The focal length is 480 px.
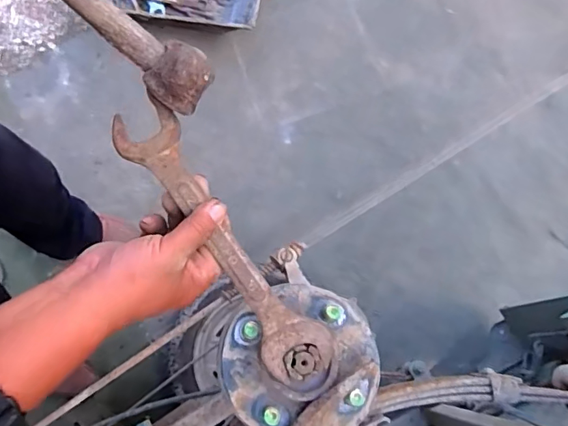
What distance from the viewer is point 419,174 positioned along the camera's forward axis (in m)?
1.350

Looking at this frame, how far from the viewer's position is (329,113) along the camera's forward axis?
1.335 meters

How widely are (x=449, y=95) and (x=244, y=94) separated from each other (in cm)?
55.7

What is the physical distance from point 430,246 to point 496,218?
18.4 centimetres

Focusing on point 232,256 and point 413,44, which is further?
point 413,44

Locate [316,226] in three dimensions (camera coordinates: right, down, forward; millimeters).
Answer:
(77, 36, 1287)

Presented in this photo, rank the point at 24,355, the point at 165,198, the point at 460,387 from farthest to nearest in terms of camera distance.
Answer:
the point at 460,387
the point at 165,198
the point at 24,355

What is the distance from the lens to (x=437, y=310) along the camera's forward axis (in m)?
1.304

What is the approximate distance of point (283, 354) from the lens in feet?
1.311

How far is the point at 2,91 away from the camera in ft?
4.059

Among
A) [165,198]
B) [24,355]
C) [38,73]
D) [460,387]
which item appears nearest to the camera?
[24,355]

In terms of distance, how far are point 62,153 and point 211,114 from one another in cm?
42.3

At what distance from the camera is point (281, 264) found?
51.2cm

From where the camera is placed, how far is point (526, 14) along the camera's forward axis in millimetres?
1470

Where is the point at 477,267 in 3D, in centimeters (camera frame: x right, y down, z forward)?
(48.5, 14.2, 133.7)

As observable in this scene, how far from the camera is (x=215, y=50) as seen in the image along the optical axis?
1341mm

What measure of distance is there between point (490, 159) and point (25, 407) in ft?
4.334

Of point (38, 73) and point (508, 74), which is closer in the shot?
point (38, 73)

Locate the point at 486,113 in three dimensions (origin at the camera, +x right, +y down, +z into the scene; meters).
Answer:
(0.527, -0.266, 1.407)

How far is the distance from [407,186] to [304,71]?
41.3cm

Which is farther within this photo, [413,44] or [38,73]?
[413,44]

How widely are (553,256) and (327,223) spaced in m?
0.578

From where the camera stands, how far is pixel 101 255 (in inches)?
13.33
